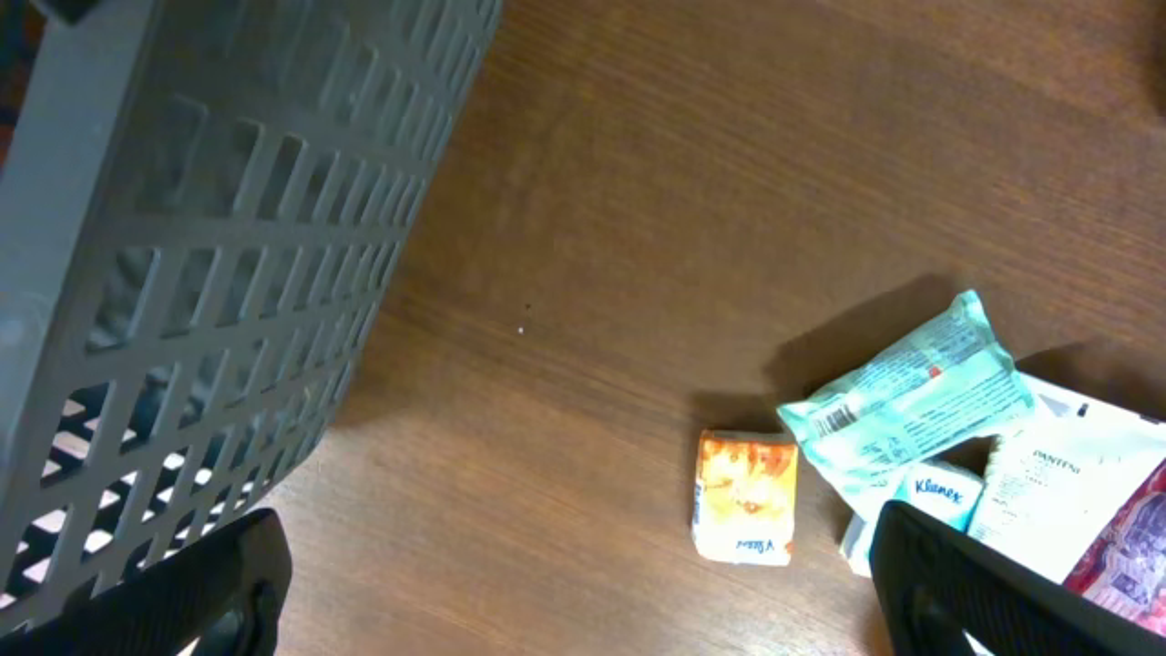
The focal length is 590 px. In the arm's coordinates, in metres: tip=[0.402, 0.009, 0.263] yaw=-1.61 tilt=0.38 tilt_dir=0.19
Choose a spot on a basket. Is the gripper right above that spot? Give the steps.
Basket: pixel (221, 257)
Where the gripper would land: (624, 345)
Offset right in the picture ~ -0.117 m
Offset up in the picture ~ 0.047 m
Picture right, in the arm's axes = (cos(yaw), sin(yaw)) = (cos(-1.61), sin(-1.61)) = (-0.039, -0.999)
Picture up, in the arm's axes = (-sin(yaw), cos(yaw)) = (0.999, -0.039)
Move = offset right * picture right + offset up * picture up = -0.117 * (-0.039, -0.999) + 0.047 * (0.999, -0.039) = (0.052, 0.115) m
New position = tip + move = (0.402, 0.009) + (0.052, 0.115) = (0.454, 0.124) m
Length of the move = sqrt(0.052**2 + 0.115**2) = 0.126 m
Lined up (within 0.02 m)? 0.126 >= 0.02, so no
